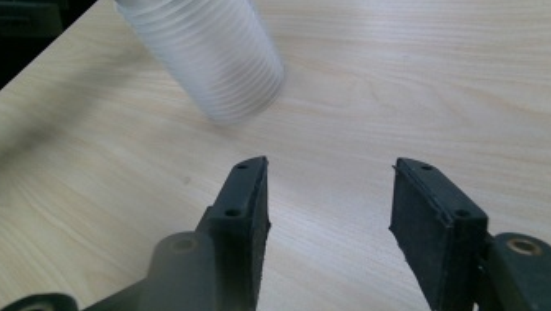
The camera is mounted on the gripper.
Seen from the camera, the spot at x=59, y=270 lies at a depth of 24 centimeters.
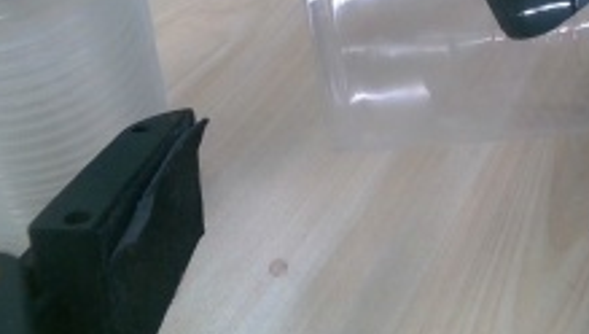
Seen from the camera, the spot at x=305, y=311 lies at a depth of 19 centimeters.
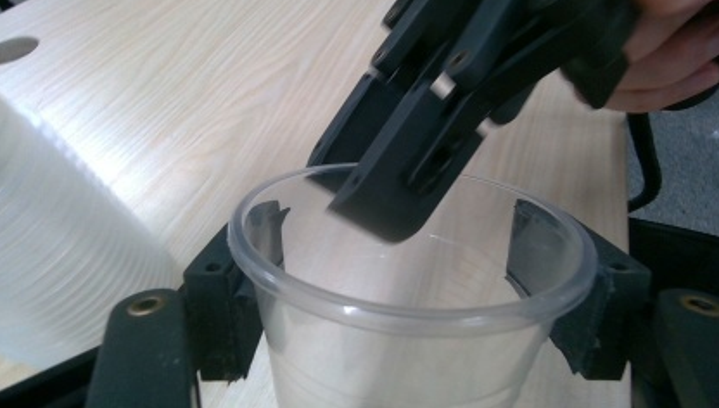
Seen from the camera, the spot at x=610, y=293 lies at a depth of 7 centimeters.
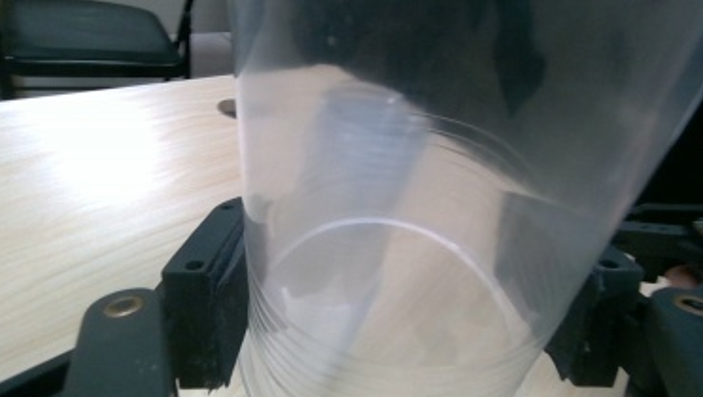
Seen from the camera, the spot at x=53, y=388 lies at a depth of 6 centimeters.
